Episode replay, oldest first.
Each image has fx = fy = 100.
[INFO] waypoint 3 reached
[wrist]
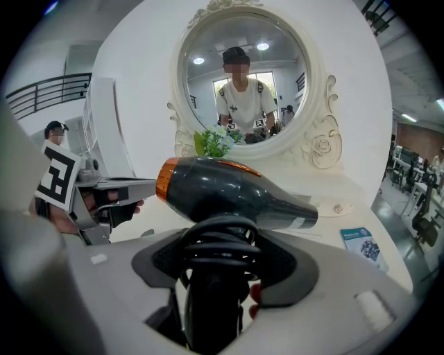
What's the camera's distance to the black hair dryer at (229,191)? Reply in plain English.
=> The distance from the camera to the black hair dryer at (229,191) is 99 mm.
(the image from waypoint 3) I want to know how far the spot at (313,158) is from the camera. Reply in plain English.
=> The spot at (313,158) is at a depth of 282 mm.
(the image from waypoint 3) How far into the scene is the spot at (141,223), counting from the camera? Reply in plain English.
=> Seen from the camera, the spot at (141,223) lies at a depth of 327 mm.
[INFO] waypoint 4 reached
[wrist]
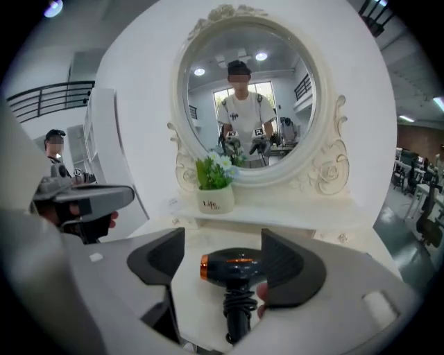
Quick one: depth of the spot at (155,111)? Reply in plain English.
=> The camera sees the spot at (155,111) at a depth of 386 mm.
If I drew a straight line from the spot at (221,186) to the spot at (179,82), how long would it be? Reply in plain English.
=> Going straight from the spot at (221,186) to the spot at (179,82) covers 420 mm.
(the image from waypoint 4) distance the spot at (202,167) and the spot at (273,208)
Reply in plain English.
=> Straight-line distance, the spot at (202,167) to the spot at (273,208): 259 mm.
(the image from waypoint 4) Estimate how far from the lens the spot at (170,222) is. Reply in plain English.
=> The z-distance from the camera to the spot at (170,222) is 391 mm.
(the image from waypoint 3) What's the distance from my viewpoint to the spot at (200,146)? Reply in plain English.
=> The camera sees the spot at (200,146) at a depth of 336 mm.
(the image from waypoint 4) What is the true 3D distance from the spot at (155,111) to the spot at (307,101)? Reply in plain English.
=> Straight-line distance, the spot at (155,111) to the spot at (307,101): 592 mm.
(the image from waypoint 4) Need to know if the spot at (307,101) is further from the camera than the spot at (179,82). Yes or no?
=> no
